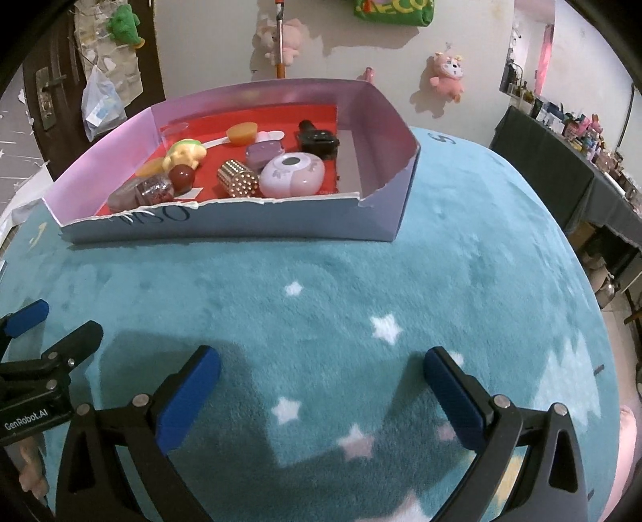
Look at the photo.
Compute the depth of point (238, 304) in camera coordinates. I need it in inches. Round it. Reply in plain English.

Point (238, 304) sits 5 in from the camera.

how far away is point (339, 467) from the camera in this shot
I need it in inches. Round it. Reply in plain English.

The camera sees point (339, 467) at a depth of 3 in.

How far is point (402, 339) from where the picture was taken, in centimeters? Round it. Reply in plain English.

Point (402, 339) appears at a camera distance of 12 cm.

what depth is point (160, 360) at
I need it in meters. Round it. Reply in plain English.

From where the picture was taken, point (160, 360) is about 0.11 m away.

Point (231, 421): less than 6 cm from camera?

No.

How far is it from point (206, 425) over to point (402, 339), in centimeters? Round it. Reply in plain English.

The real-world distance between point (206, 425) and point (402, 339) is approximately 10 cm.

